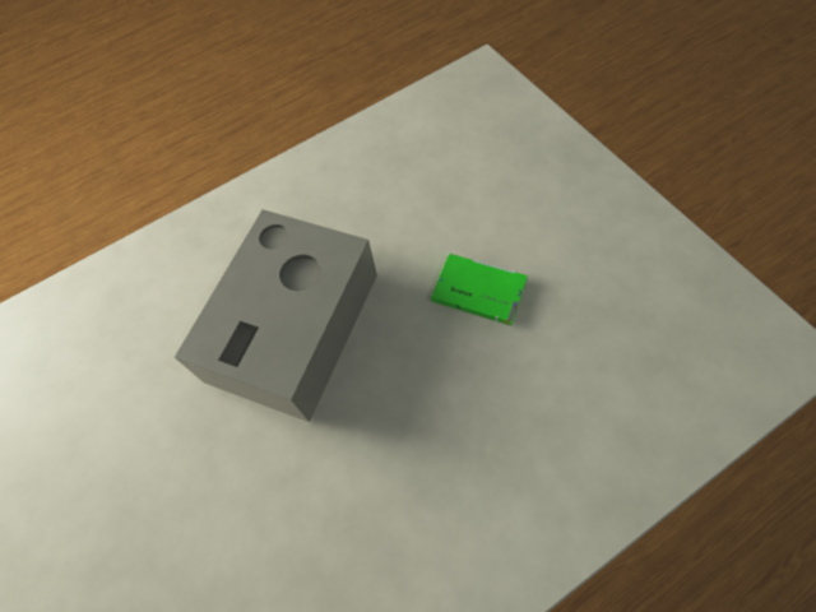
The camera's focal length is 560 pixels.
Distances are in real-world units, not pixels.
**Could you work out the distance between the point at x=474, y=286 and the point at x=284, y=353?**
230 mm

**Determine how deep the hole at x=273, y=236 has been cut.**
6 mm

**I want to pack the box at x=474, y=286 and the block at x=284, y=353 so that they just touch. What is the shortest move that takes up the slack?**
74 mm

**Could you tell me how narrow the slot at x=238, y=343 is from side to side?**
23 mm

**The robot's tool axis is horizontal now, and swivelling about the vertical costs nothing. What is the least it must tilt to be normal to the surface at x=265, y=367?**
90 deg

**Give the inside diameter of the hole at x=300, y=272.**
45 mm

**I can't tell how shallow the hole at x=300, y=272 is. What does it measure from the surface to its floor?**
9 mm

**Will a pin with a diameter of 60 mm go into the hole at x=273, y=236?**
no

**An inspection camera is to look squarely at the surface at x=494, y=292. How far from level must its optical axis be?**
90 deg

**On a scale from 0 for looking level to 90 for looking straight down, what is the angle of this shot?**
63 deg

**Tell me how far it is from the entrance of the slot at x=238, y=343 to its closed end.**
20 mm

